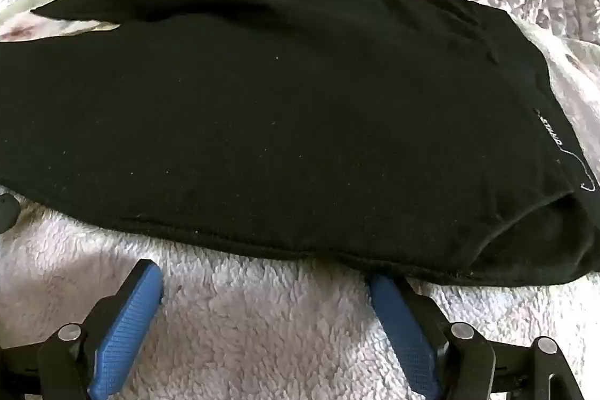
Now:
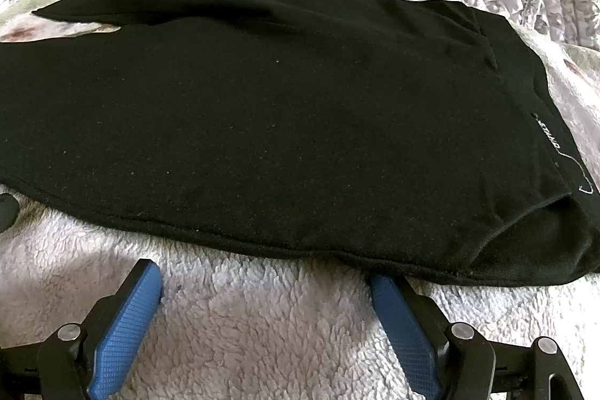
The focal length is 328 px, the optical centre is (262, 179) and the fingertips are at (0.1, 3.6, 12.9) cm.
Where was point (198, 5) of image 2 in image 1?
[197, 1]
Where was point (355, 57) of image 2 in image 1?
[356, 53]
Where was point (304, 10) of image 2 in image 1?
[304, 5]
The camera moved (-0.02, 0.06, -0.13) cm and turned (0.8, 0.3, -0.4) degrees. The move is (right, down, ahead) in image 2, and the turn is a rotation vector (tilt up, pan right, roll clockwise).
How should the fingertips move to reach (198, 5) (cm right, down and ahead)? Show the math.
Match in image 1: (197, 1)
Lens distortion: too large to triangulate
Depth: about 25.3 cm
Right of the camera: about -5.6 cm
Down from the camera: about -15.2 cm
From the fingertips = (right, down, depth) - fingertips = (-5.6, -15.2, 25.3) - (0.1, 3.6, 12.9) = (-5.7, -18.8, 12.4) cm
Would the fingertips close on that exact spot? no
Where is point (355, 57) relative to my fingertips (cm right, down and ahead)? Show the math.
Match in image 1: (356, 53)
Lens distortion: too large to triangulate
Depth: about 21.1 cm
Right of the camera: about 6.5 cm
Down from the camera: about -8.5 cm
From the fingertips = (right, down, depth) - fingertips = (6.5, -8.5, 21.1) - (0.1, 3.6, 12.9) = (6.4, -12.1, 8.2) cm
Would the fingertips close on that exact spot? no
